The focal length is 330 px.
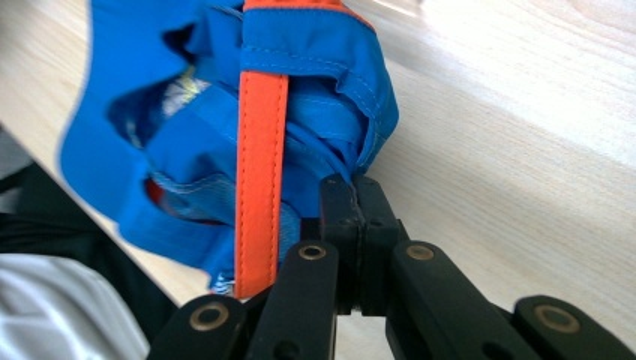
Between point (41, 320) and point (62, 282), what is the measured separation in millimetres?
37

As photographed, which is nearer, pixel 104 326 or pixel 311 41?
pixel 311 41

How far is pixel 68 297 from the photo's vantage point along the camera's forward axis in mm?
299

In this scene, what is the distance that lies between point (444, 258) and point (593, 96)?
0.121 meters

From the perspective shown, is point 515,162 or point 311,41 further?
point 515,162

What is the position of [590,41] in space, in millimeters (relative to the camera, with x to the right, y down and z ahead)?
(115, -59, 136)

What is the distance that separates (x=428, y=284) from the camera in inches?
2.45

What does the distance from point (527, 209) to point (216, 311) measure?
0.453 ft

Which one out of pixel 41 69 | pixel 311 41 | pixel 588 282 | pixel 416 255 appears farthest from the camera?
pixel 41 69

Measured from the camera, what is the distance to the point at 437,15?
6.28 inches

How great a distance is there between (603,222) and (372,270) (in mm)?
115

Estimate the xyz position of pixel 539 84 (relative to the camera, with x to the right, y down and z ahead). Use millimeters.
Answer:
(98, -42, 142)

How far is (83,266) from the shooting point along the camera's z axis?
12.79 inches

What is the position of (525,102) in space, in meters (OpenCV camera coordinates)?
(0.093, -0.035, 0.144)

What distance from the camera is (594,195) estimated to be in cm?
13.3

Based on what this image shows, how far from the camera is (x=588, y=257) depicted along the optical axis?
13.3cm

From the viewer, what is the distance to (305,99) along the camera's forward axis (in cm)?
10.9

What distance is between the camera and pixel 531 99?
14.3 cm

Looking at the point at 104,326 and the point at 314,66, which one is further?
the point at 104,326

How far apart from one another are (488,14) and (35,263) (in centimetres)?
42.2

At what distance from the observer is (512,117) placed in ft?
0.477

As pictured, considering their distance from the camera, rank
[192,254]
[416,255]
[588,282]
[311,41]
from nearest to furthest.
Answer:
[416,255]
[311,41]
[588,282]
[192,254]

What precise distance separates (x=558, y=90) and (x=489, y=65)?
30 mm
